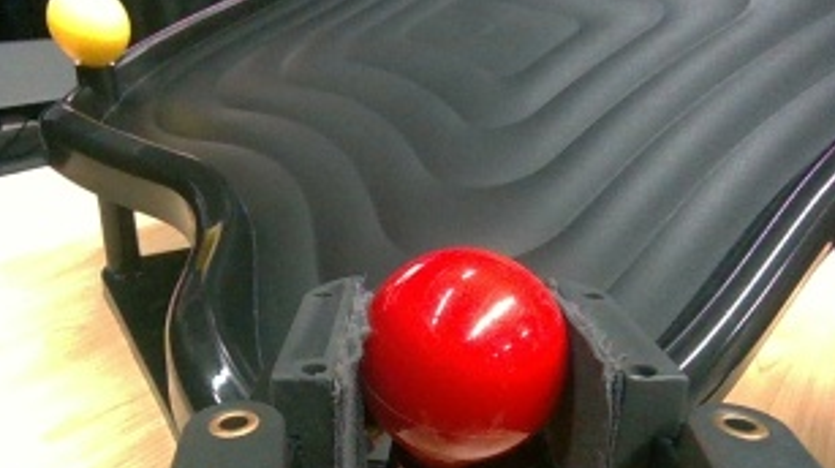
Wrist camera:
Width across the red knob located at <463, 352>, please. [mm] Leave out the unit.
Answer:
33
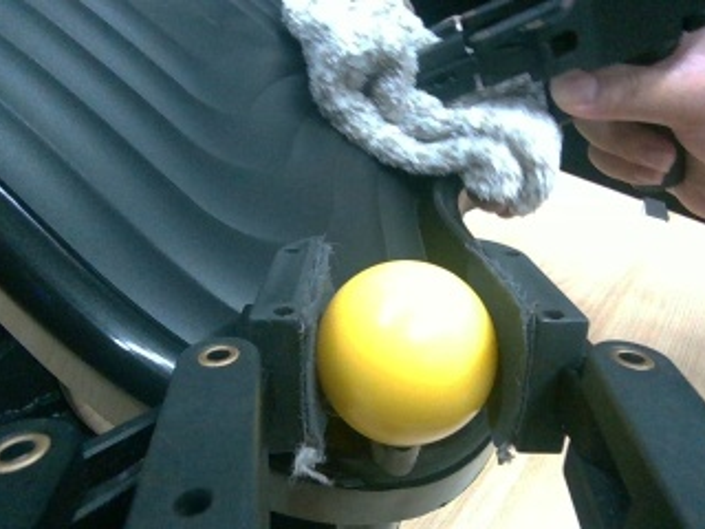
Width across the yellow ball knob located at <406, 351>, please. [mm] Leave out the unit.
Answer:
34
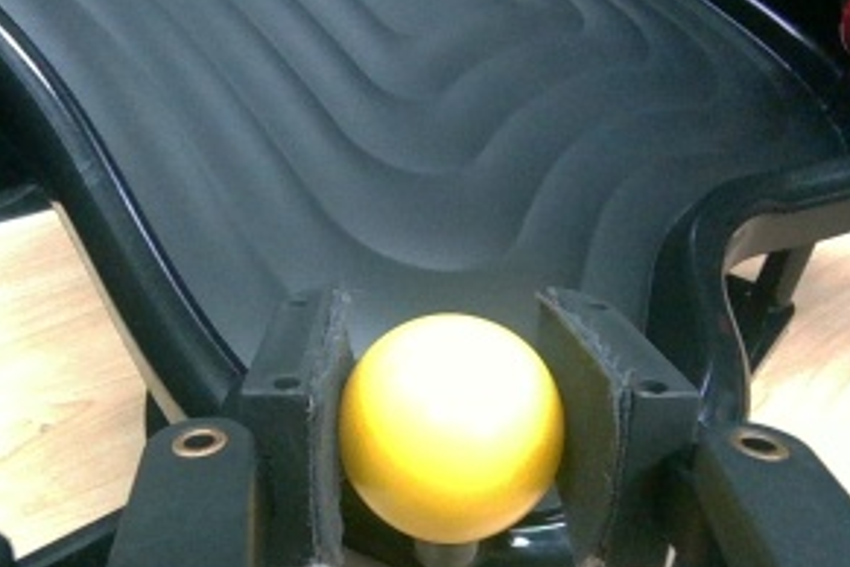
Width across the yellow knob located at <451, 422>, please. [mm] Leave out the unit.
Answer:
31
